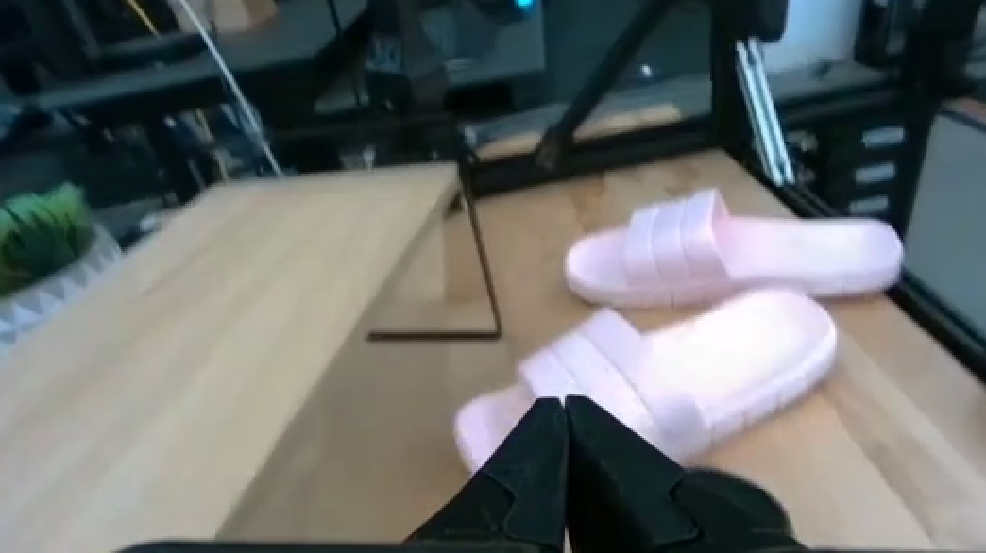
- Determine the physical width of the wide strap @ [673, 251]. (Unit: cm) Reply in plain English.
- The wide strap @ [673, 251] is roughly 6.8 centimeters across.
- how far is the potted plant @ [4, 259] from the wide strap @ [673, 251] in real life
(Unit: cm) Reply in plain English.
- Straight-line distance, the wide strap @ [673, 251] to the potted plant @ [4, 259]: 48.4 centimeters.
